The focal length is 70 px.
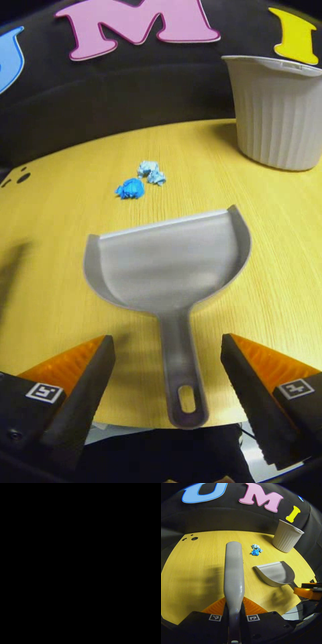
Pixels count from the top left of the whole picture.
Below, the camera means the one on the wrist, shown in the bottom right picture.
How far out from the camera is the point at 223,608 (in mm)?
87

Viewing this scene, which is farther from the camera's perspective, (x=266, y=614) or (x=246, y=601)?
(x=246, y=601)

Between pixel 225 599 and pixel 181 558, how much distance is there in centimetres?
37.1

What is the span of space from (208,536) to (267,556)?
0.467m

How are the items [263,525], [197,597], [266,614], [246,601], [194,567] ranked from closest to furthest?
[266,614]
[246,601]
[197,597]
[194,567]
[263,525]

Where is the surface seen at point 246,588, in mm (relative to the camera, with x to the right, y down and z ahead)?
(20, 114, 267)

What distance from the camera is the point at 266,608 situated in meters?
0.213

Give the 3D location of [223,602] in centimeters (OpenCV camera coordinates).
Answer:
(-3.0, 7.9, 10.6)

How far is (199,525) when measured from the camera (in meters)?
0.421

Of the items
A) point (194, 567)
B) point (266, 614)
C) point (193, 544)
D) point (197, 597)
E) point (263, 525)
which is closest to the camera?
point (266, 614)

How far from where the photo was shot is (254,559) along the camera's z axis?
15.56 inches

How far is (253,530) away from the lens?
0.623 meters

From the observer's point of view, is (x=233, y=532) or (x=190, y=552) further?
(x=233, y=532)

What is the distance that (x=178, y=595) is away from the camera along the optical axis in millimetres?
176

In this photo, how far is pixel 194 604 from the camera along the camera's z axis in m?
0.176

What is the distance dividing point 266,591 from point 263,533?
0.681 m

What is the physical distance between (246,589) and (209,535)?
1.700ft

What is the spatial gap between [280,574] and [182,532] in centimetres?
82.2

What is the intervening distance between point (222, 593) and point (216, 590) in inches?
1.07

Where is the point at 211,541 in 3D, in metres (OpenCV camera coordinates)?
(-0.205, -0.174, 0.444)

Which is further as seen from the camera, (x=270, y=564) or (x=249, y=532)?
(x=249, y=532)

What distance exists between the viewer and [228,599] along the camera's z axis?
0.317 ft

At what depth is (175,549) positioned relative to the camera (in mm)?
335
